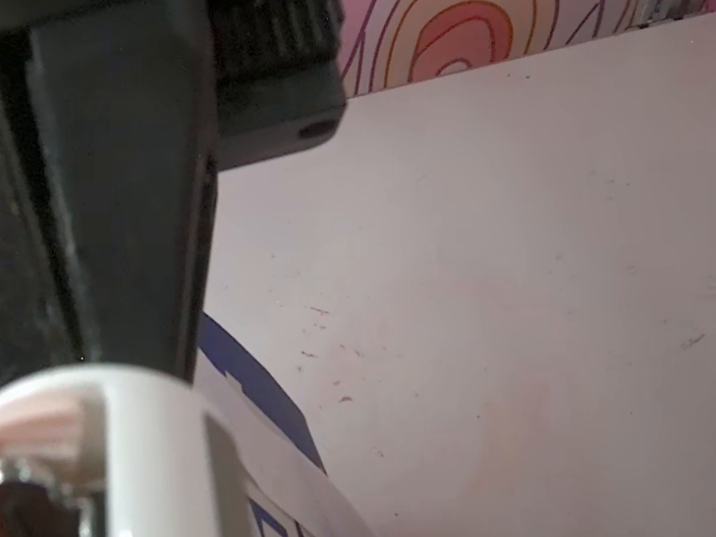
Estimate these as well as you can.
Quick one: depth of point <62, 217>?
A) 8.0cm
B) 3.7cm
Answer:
A
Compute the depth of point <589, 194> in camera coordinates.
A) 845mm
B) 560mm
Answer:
B
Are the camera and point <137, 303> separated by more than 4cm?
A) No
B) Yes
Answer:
B
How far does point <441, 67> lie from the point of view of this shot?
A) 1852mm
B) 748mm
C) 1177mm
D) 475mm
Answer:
B
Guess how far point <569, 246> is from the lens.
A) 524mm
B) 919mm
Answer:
A
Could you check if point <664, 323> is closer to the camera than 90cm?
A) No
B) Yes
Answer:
B
